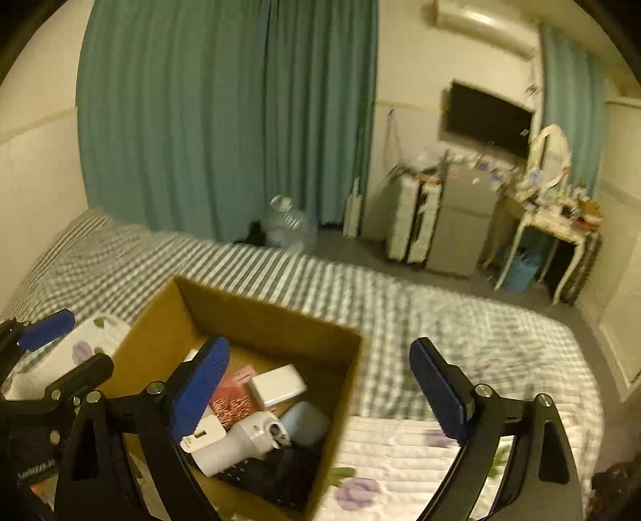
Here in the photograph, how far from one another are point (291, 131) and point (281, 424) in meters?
2.139

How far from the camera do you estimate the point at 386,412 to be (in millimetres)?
253

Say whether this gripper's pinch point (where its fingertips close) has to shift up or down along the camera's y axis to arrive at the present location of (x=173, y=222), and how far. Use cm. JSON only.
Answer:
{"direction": "up", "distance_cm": 30.4}

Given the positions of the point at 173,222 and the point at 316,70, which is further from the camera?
the point at 316,70

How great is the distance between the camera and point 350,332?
221mm

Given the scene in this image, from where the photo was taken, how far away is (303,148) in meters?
1.934

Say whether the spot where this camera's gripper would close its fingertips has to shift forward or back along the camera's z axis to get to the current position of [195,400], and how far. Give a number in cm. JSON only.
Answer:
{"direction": "back", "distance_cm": 5.6}

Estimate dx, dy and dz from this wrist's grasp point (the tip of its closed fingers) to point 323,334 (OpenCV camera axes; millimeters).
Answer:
(2, 27, 108)

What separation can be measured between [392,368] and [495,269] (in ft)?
6.603

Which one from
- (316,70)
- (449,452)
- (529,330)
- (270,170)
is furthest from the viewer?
(270,170)

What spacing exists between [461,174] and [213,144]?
1.593 m

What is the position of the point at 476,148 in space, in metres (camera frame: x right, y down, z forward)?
(1.187, -0.919, 1.447)

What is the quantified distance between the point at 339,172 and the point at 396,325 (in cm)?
187.1

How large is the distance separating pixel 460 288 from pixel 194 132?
2012 millimetres

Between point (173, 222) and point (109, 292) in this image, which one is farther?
point (173, 222)

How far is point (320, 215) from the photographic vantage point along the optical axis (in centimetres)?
219.0

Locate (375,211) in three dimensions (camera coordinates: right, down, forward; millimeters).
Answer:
(469, -486, 2014)

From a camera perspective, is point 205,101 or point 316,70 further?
point 316,70

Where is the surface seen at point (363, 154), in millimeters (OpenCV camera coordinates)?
(345, -924, 1827)

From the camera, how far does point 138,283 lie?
1.240 ft

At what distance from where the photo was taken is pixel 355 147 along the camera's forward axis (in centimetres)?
184.2

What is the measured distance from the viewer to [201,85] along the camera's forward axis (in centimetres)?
102.9

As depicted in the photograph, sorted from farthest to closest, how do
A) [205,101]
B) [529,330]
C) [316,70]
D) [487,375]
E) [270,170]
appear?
[270,170], [316,70], [205,101], [529,330], [487,375]

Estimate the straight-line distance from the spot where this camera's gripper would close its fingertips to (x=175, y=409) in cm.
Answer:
8.4

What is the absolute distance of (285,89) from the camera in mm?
1669

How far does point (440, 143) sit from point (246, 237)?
1716 millimetres

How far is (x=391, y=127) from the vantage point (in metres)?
1.618
